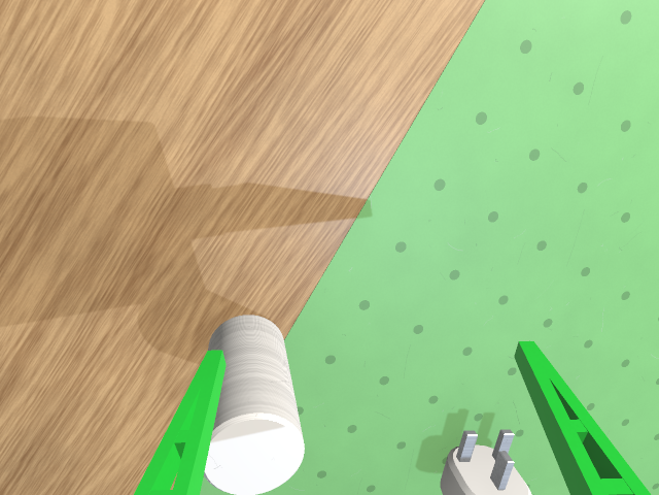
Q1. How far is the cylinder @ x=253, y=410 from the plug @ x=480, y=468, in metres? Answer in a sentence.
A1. Going straight from the cylinder @ x=253, y=410 to the plug @ x=480, y=468 covers 0.158 metres.

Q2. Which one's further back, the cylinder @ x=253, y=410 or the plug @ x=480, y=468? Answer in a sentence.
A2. From the camera's viewpoint, the farther of the cylinder @ x=253, y=410 and the plug @ x=480, y=468 is the plug.

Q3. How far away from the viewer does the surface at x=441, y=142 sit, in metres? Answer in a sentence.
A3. Along the camera's viewing axis, the surface at x=441, y=142 is 0.199 metres out.

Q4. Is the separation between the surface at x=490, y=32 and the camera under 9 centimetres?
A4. no

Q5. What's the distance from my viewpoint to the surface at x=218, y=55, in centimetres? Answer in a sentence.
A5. The surface at x=218, y=55 lies at roughly 17.1 centimetres from the camera.

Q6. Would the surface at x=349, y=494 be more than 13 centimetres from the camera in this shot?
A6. yes

